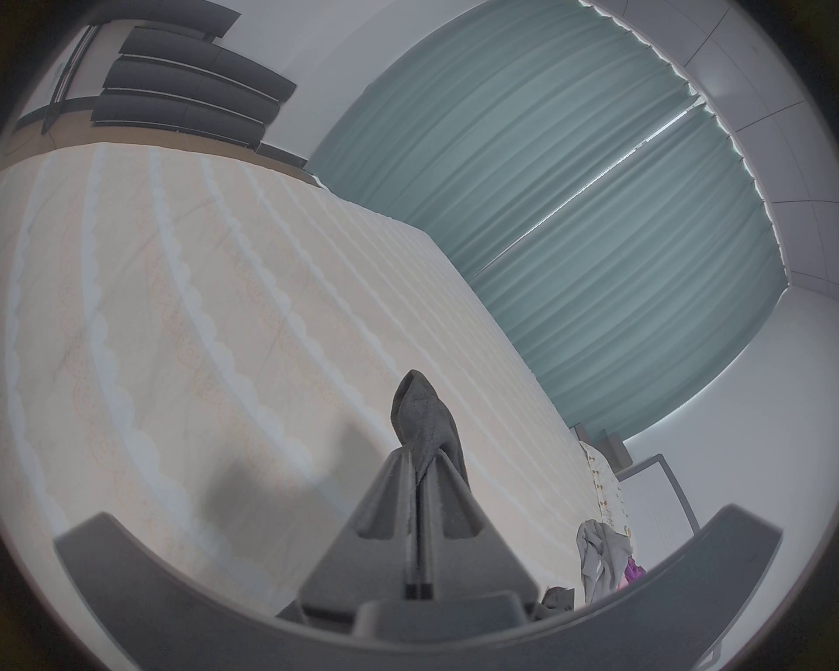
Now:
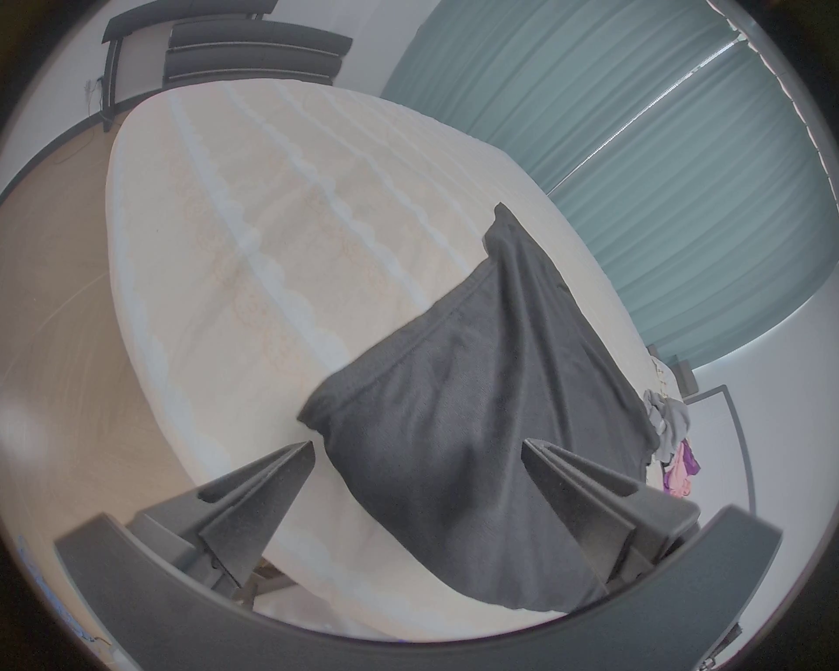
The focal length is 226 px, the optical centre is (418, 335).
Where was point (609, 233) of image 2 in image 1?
[533, 319]
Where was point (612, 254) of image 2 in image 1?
[537, 340]
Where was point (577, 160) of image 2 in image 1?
[504, 242]
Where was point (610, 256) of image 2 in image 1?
[534, 342]
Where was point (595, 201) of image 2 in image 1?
[520, 286]
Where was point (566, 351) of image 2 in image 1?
out of view
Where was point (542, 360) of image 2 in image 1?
out of view
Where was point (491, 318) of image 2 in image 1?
out of view
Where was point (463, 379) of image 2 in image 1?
out of view
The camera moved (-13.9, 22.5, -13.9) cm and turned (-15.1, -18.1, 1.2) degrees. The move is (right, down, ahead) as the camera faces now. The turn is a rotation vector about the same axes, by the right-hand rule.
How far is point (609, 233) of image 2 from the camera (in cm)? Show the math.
Match in image 1: (533, 319)
Lens distortion: too large to triangulate
Depth by eye ≈ 109.4 cm
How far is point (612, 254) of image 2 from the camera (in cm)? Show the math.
Match in image 1: (537, 340)
Lens distortion: too large to triangulate
Depth by eye ≈ 113.8 cm
